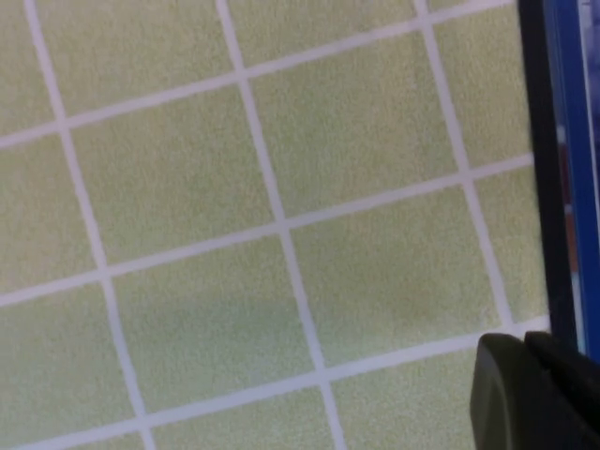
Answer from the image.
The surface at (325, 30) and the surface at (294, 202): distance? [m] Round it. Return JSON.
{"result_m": 0.05}

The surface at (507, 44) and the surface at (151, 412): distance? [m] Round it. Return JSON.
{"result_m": 0.14}

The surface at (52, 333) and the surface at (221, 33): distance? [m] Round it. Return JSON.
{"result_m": 0.10}

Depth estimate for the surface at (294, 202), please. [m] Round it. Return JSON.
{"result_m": 0.16}

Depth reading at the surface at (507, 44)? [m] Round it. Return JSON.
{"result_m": 0.16}

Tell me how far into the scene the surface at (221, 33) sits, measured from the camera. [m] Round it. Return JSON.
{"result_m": 0.16}

